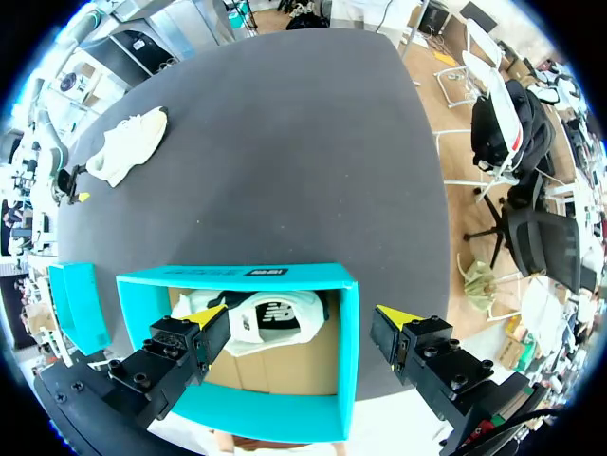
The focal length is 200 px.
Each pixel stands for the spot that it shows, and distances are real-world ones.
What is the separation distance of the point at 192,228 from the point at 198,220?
0.072ft

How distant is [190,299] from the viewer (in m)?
0.288

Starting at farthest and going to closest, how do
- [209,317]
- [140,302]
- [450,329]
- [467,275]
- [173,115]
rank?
[467,275] > [173,115] > [140,302] > [209,317] > [450,329]

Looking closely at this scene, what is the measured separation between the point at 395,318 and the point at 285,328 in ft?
0.757

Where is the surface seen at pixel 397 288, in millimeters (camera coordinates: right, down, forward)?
(175, 102, 329)

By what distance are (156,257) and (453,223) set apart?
4.884ft

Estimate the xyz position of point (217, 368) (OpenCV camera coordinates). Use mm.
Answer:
(-187, 300, 343)

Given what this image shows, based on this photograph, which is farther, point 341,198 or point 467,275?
point 467,275

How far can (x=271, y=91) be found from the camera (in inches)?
13.89

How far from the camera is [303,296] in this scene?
0.845ft

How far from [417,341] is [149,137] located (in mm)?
555

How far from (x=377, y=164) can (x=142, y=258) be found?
0.553 metres

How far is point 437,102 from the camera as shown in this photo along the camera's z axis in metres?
1.055

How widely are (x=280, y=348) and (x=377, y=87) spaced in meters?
0.579

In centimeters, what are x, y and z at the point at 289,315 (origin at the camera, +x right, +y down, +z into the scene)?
(-1.9, 12.7, 29.0)

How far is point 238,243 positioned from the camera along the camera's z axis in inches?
13.76

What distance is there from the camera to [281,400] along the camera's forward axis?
1.017 feet

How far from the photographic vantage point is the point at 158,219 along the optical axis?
36.5 centimetres

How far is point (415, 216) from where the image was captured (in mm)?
329

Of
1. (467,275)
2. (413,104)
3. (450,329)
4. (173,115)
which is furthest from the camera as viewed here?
(467,275)

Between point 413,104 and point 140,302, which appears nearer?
point 140,302

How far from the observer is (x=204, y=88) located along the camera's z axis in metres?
0.367

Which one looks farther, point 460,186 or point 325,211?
point 460,186
